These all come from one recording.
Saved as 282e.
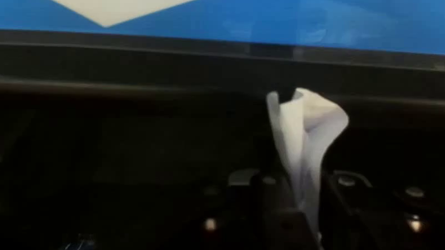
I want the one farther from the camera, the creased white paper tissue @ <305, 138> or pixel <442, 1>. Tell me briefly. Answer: pixel <442, 1>
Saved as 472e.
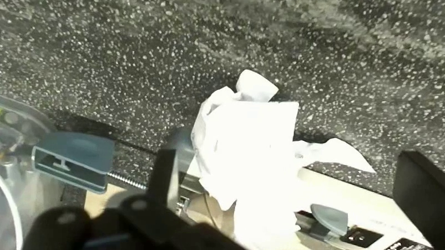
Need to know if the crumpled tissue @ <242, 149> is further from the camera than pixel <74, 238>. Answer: yes
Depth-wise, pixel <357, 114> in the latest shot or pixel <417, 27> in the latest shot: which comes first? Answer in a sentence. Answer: Pretty sure it's pixel <417, 27> in the latest shot.
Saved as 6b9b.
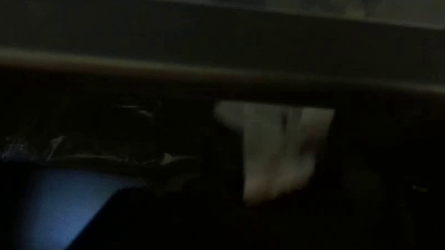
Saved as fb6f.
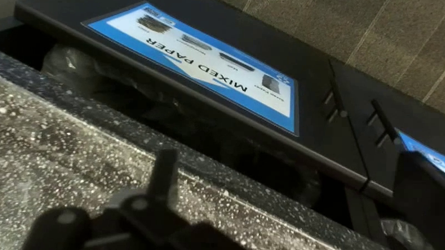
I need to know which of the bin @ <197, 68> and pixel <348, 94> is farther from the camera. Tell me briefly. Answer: Pixel <348, 94>, I'd say.
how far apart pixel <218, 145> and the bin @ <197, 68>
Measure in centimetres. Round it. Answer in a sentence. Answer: It comes to 10cm.
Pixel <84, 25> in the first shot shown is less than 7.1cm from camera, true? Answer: no
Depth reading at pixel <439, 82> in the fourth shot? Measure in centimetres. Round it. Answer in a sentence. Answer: The depth is 106cm.
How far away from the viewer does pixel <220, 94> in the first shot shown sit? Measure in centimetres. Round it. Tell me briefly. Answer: Estimated at 15cm.
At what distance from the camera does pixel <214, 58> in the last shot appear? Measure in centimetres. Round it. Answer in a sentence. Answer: The camera is 58cm from pixel <214, 58> in the last shot.
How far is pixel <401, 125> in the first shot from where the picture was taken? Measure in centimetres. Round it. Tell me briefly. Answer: About 15cm.
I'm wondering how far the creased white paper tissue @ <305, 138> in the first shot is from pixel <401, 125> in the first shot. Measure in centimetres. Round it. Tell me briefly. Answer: ~4cm
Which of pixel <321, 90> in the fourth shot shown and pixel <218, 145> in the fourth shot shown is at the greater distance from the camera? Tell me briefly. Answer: Probably pixel <321, 90> in the fourth shot shown.
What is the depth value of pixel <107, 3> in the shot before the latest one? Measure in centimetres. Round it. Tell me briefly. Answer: Close to 8cm.
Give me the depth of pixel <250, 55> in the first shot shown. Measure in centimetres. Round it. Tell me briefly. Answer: Roughly 15cm.
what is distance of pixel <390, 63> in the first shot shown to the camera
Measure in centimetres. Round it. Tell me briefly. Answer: Approximately 15cm.
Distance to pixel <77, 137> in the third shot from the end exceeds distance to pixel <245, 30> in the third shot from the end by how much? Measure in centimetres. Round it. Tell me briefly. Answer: Estimated 7cm.
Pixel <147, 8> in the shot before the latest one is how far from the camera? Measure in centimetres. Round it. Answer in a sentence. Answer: Pixel <147, 8> in the shot before the latest one sits about 8cm away.
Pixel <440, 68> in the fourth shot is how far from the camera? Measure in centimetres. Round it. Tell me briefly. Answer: Depth: 104cm.
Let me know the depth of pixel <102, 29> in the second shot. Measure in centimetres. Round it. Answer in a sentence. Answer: It's roughly 28cm from the lens.
